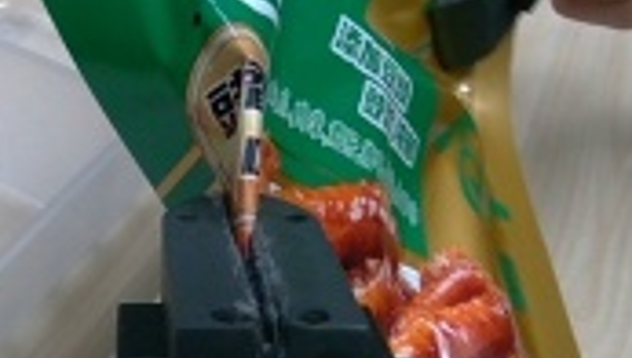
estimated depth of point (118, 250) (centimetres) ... 26.7
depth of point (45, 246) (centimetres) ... 21.2
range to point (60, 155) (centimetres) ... 25.6
